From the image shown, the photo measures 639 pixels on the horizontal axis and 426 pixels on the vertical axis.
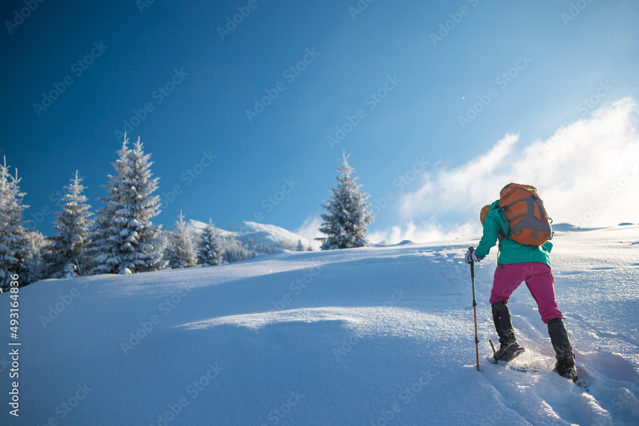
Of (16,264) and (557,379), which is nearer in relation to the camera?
(557,379)

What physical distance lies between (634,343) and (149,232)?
21.1m

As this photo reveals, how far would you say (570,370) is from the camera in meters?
2.34

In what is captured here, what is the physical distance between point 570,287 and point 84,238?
26.7m

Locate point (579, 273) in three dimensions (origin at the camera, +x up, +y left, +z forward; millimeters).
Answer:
(-1084, -4699, 4664)

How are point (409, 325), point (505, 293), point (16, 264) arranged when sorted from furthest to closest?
point (16, 264) → point (409, 325) → point (505, 293)

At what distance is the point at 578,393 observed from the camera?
7.09 feet

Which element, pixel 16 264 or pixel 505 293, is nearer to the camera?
pixel 505 293

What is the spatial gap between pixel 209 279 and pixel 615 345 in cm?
715

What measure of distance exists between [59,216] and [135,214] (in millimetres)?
6827

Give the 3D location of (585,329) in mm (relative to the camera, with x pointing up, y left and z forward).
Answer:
(-1389, -3172, 3088)

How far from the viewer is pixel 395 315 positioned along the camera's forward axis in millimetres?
3723

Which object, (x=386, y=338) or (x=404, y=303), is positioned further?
(x=404, y=303)

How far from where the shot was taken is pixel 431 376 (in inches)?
95.1

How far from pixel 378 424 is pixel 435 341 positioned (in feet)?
4.10

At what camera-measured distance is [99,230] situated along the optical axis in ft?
56.1

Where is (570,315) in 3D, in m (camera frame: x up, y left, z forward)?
(-1.35, -3.33, 3.42)

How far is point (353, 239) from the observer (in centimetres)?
2083

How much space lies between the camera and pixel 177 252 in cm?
2666

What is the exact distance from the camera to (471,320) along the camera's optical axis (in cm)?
349

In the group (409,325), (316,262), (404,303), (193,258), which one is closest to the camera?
(409,325)

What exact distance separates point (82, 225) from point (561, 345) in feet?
87.1

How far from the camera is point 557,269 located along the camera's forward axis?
5027 mm
